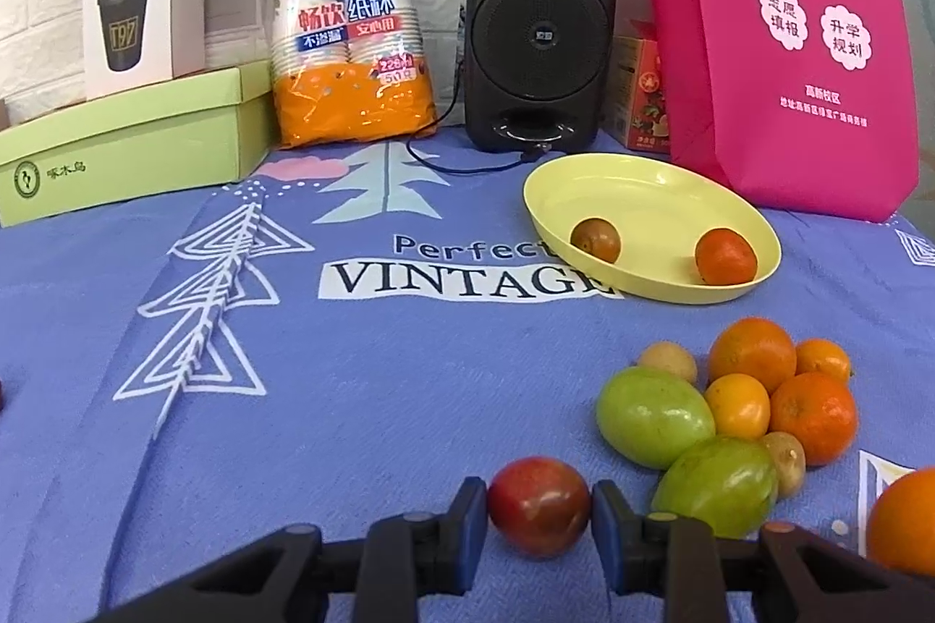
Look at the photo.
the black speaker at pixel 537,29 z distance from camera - 39.4 centimeters.
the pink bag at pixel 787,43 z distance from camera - 40.0 centimeters.
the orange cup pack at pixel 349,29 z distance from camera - 39.1 centimeters.
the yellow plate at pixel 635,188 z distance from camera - 42.6 centimeters.
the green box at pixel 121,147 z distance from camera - 31.7 centimeters.
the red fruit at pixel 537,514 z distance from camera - 14.4 centimeters.
